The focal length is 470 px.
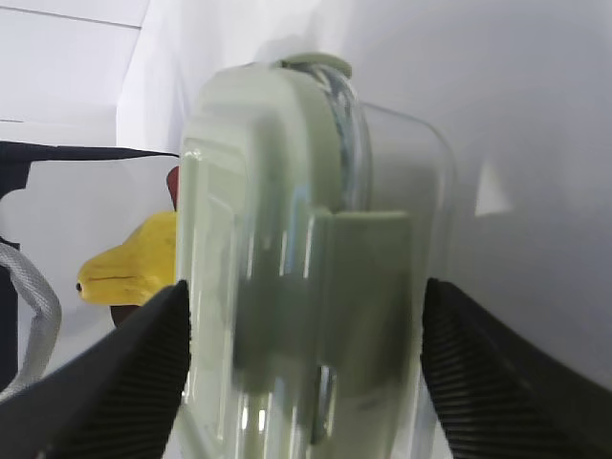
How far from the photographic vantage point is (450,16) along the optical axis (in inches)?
5.30

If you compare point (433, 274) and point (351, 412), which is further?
point (433, 274)

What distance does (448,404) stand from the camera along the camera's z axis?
0.326ft

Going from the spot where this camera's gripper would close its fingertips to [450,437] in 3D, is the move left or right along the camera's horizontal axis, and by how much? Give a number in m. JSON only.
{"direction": "right", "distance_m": 0.031}

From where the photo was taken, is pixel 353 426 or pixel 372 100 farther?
pixel 372 100

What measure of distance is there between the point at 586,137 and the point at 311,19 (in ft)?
0.469

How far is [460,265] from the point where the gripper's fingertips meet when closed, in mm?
47

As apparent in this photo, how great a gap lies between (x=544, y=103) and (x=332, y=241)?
0.199 feet

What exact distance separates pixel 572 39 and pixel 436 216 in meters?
0.057

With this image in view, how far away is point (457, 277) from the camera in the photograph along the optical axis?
134mm

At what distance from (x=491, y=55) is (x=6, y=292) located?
33.1 centimetres

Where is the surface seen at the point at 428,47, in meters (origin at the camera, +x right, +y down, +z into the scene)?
(0.037, -0.050, 0.143)

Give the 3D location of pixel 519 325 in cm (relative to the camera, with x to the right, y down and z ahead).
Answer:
(5.2, 2.8, 11.6)

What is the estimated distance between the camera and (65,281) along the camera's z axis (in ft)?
1.074

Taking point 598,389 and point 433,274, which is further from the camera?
point 433,274

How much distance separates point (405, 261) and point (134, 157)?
12.89 inches

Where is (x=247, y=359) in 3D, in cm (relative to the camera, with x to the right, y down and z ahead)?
(-1.4, 3.3, 10.6)

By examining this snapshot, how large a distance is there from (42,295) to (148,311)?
224 millimetres

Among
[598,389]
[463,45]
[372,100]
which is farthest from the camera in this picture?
[372,100]

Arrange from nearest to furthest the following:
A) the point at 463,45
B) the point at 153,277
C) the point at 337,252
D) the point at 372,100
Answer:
1. the point at 337,252
2. the point at 463,45
3. the point at 372,100
4. the point at 153,277

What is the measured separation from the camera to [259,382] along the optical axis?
0.345ft

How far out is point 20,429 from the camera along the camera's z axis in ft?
0.201

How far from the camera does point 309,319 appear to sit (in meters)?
0.096

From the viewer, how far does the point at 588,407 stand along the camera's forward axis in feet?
0.219

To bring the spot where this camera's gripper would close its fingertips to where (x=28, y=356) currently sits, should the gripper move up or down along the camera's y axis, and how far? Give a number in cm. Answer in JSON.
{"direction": "down", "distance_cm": 5.7}

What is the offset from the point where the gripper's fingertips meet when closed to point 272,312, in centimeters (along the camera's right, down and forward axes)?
(-0.7, -0.4, -1.9)

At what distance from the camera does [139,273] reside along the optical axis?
0.926 feet
